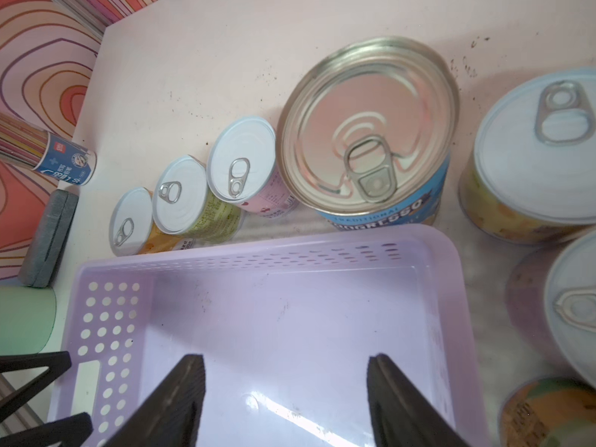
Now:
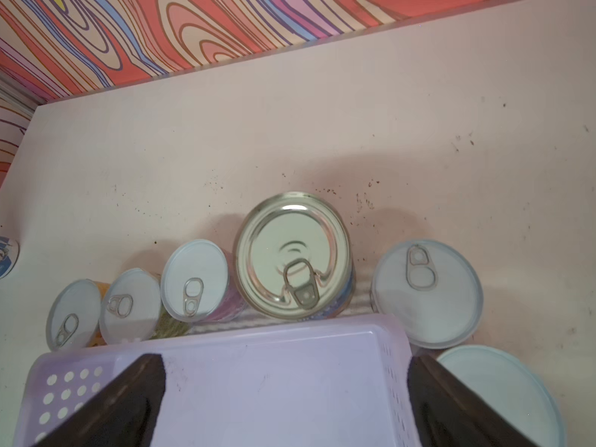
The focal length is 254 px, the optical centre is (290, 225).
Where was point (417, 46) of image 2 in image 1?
out of view
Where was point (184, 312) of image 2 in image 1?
[229, 193]
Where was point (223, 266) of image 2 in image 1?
[272, 145]
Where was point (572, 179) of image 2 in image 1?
out of view
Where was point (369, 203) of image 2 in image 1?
[468, 70]
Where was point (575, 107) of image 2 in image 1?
out of view
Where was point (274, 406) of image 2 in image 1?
[323, 306]
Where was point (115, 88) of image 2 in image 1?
out of view
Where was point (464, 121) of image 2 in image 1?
out of view
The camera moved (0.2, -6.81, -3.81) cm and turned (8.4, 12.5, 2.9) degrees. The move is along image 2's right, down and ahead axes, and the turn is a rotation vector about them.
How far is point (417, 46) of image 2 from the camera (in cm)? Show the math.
In image 1: out of view, so can't triangulate
Depth: about 33.8 cm
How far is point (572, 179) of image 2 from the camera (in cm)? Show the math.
In image 1: out of view, so can't triangulate
Depth: about 24.2 cm
